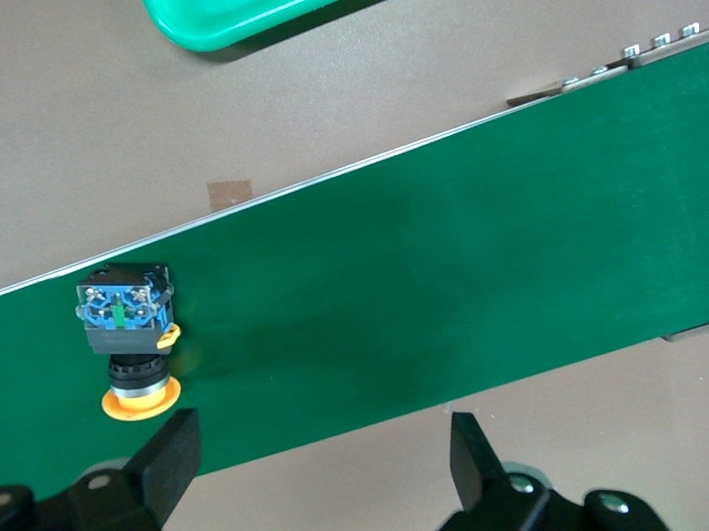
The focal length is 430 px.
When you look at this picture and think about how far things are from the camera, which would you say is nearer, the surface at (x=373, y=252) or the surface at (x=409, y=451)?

the surface at (x=373, y=252)

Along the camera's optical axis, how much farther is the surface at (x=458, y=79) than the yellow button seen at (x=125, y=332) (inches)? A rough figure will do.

2 in

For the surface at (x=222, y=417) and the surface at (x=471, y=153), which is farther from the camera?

the surface at (x=222, y=417)

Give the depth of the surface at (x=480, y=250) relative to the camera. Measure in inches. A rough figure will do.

9 in

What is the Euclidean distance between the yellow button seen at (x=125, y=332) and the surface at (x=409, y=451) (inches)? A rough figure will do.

10 in

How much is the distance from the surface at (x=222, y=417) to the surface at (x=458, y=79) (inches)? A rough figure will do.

10 in

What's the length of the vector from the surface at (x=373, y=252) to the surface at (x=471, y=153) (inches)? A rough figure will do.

3 in

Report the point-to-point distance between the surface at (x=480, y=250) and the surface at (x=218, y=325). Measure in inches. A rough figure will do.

6 in

